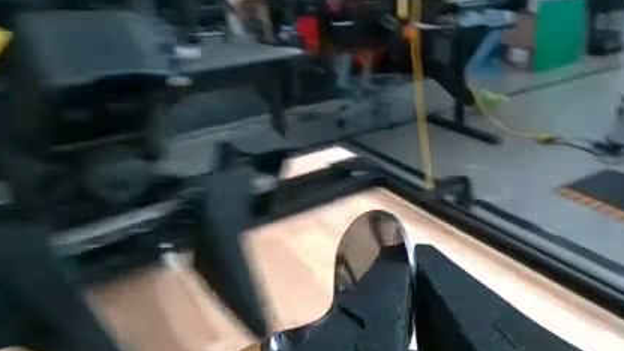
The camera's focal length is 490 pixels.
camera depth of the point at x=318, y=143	346.6 centimeters
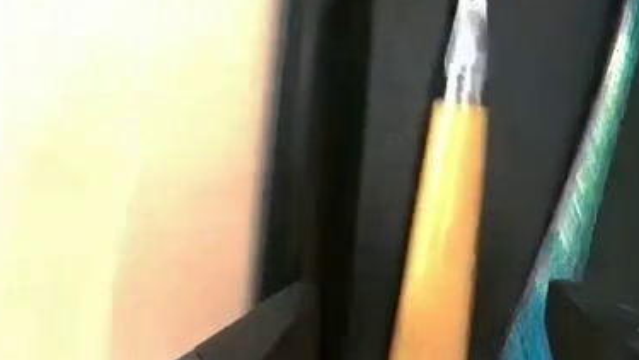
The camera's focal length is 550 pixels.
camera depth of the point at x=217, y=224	12.6 centimeters
